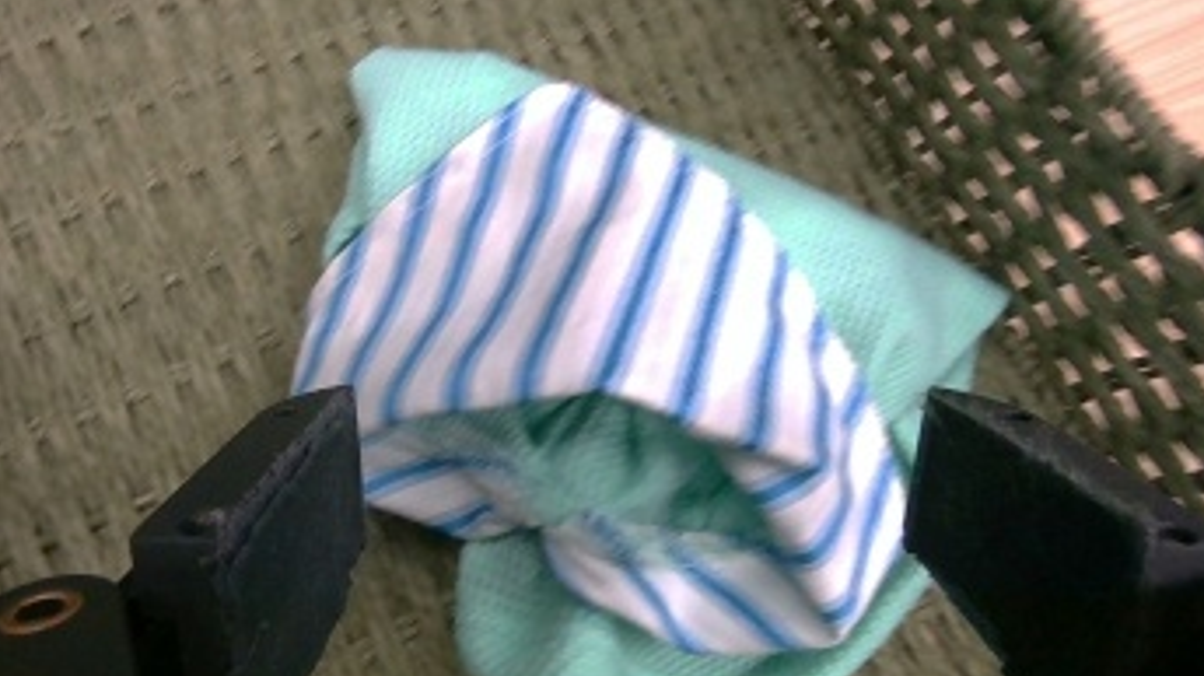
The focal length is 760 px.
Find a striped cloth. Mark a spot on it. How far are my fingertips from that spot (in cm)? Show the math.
Where the fingertips would meet: pixel (639, 429), depth ≈ 11.2 cm
Striped cloth: pixel (568, 274), depth ≈ 15.0 cm
Forward = object depth - fingertip depth = 15.0 - 11.2 = 3.8 cm
Right of the fingertips ≈ -1.0 cm
Down from the fingertips ≈ -2.8 cm
Distance = √(forward² + right² + down²) = √(3.8² + (-1.0)² + (-2.8)²) = 4.8 cm
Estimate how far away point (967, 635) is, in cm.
18.4
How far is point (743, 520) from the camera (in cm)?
15.4
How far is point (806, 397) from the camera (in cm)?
14.3
